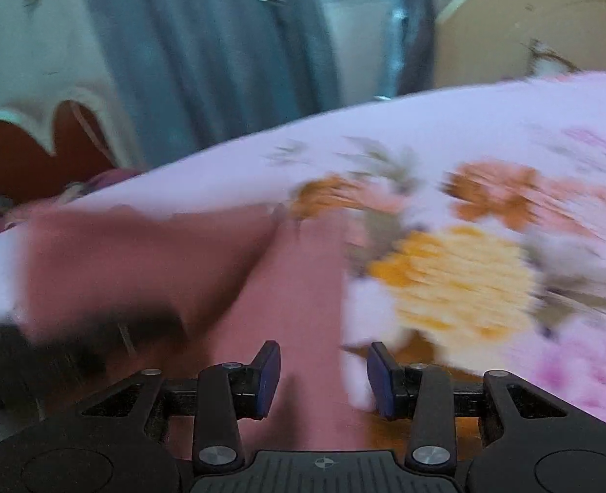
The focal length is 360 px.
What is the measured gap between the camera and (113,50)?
3.644ft

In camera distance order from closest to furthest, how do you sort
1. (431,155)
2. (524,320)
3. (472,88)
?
(524,320), (431,155), (472,88)

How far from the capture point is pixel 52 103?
126.9 cm

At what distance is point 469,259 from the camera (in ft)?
0.79

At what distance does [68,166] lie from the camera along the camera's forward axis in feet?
4.68

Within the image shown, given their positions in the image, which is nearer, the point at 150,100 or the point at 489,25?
the point at 489,25

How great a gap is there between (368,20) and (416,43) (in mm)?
213

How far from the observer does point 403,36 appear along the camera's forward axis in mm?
1045

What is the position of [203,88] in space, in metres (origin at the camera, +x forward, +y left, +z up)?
(1.222, 0.368, 0.582)

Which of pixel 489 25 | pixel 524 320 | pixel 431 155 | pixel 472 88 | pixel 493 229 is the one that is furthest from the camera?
pixel 489 25

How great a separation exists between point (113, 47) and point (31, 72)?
0.56 metres

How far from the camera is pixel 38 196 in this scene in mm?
1509

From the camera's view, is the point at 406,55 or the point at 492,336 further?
the point at 406,55

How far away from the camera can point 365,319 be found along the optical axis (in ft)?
0.75

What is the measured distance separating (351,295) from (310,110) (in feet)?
3.66

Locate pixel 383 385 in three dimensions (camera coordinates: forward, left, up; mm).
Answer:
(101, -24, -41)

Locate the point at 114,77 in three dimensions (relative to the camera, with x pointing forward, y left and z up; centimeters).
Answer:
(118.2, 74.0, 66.1)

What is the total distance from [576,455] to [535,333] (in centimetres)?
15.9

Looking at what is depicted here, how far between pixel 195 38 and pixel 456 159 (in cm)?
113.9

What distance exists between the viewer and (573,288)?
0.621 ft

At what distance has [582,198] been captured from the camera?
251 millimetres

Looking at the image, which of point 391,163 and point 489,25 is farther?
point 489,25

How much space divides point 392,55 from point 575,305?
3.902 ft
